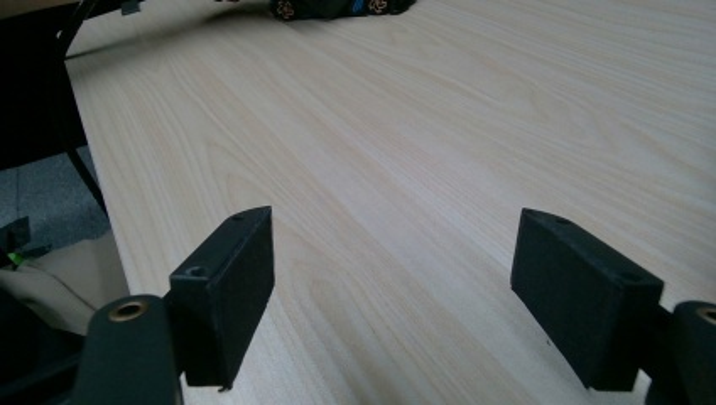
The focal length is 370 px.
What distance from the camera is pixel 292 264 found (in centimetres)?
16.8

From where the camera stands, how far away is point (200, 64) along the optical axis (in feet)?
1.054

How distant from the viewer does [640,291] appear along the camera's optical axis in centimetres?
6.4

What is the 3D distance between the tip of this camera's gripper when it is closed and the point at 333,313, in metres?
0.057

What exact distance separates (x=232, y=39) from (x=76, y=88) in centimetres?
14.2

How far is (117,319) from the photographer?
61 mm

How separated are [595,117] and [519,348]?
0.486 ft

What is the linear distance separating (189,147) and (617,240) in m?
0.241

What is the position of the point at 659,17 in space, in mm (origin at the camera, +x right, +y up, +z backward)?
(224, 137, -271)

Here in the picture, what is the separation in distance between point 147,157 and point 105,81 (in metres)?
0.145

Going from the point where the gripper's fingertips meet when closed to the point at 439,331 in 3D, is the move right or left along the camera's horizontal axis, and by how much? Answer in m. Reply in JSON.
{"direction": "right", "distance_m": 0.022}

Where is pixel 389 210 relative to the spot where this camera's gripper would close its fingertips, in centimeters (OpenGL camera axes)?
(0.7, 0.3, -6.9)

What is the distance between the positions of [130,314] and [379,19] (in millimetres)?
337

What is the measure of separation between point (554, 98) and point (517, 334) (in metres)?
0.156

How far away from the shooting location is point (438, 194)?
184mm

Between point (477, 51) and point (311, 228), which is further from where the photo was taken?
point (477, 51)

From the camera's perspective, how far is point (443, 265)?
6.19 inches

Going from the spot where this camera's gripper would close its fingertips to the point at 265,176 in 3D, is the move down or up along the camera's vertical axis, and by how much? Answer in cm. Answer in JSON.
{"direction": "up", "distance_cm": 2.2}

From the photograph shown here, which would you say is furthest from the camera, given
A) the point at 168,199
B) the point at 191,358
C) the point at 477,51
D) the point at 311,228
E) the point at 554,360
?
the point at 477,51

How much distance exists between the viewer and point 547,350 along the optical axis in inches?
5.08

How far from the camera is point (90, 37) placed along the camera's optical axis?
407 mm

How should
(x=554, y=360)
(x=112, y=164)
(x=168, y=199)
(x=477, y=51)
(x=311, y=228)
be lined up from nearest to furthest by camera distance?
(x=554, y=360) < (x=311, y=228) < (x=168, y=199) < (x=112, y=164) < (x=477, y=51)

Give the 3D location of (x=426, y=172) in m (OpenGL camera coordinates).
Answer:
(0.037, 0.016, -0.195)

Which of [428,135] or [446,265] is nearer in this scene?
[446,265]

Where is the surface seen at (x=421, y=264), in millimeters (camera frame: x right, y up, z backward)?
(28, -27, -159)

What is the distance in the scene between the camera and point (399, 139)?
21.8cm

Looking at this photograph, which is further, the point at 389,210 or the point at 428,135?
the point at 428,135
